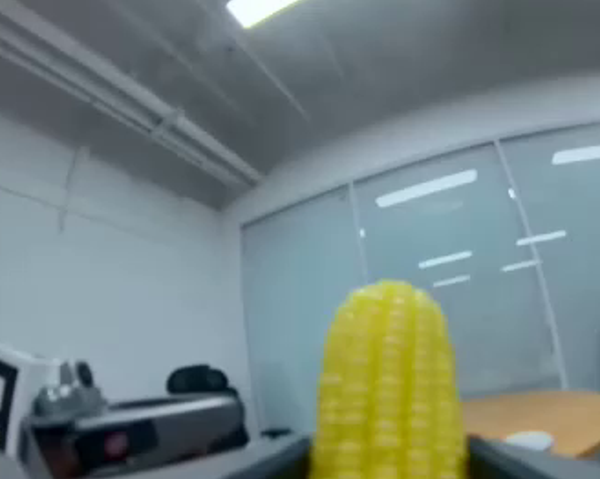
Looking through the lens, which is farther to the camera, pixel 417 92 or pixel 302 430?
pixel 417 92

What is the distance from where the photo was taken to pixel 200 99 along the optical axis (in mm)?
2841

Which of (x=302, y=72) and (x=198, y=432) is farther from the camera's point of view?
(x=302, y=72)

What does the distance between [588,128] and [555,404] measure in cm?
186.7

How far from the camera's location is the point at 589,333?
888 mm

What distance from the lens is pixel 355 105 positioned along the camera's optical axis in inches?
94.07

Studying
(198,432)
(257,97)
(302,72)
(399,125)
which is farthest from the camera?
(257,97)

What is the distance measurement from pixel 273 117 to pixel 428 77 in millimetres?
1552

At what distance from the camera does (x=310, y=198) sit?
2282 millimetres

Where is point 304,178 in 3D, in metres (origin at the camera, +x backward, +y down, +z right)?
(-2.405, -0.515, 0.029)

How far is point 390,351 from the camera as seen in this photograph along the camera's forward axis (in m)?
0.089

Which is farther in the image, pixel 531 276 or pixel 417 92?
pixel 417 92

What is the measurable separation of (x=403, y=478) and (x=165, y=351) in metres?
2.135

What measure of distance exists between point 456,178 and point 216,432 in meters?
1.942

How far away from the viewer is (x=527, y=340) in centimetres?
109.3

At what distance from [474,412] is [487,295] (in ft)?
2.329

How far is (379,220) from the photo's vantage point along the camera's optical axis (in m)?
1.886

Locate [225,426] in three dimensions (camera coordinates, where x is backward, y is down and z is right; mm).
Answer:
(-147, 109, -52)

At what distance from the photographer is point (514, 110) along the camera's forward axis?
1.588m

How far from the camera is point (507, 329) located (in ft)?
3.870

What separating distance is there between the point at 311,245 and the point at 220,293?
3.032ft

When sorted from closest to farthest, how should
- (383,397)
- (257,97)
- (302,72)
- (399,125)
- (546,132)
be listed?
(383,397), (546,132), (399,125), (302,72), (257,97)

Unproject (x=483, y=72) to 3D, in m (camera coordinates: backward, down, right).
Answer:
(-1.832, -1.460, 1.346)
